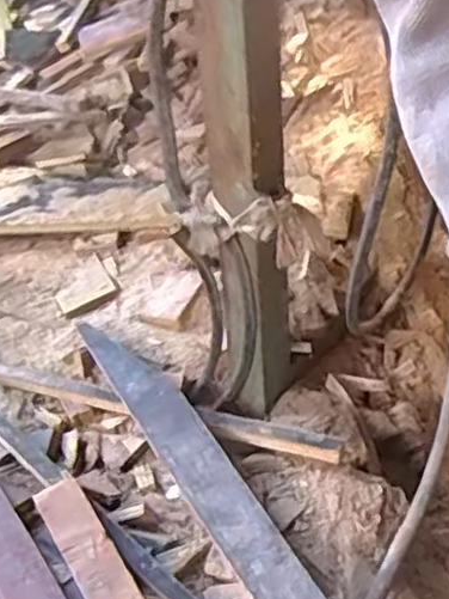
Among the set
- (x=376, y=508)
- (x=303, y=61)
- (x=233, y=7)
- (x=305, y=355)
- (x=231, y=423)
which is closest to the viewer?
(x=233, y=7)

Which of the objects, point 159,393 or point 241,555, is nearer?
point 241,555

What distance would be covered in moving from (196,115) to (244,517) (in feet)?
2.06

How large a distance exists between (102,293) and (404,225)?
35.9 cm

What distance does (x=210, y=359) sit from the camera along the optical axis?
2.441ft

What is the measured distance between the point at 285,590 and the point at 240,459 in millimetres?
154

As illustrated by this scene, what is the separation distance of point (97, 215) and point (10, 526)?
0.40 m

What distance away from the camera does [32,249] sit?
3.087 feet

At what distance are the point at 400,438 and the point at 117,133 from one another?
55.9 centimetres

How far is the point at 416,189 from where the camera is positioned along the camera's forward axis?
0.94m

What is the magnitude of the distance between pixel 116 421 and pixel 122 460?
5.1 cm

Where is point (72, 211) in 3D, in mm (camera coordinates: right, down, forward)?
(-167, -92, 935)

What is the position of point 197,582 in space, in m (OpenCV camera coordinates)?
(-0.023, 0.224, 0.595)

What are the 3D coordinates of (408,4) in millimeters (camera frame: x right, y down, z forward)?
(72, -111, 322)

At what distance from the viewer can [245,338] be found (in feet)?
2.27

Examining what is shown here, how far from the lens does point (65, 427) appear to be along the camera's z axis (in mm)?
750

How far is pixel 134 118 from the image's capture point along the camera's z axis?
1099 mm

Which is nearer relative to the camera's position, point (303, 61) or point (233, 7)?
point (233, 7)

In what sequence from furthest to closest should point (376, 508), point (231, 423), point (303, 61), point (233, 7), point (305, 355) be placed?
point (303, 61), point (305, 355), point (231, 423), point (376, 508), point (233, 7)

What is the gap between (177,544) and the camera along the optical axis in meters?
0.63

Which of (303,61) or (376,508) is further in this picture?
(303,61)

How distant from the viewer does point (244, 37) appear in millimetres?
568

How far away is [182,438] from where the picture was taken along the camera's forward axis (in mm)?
675
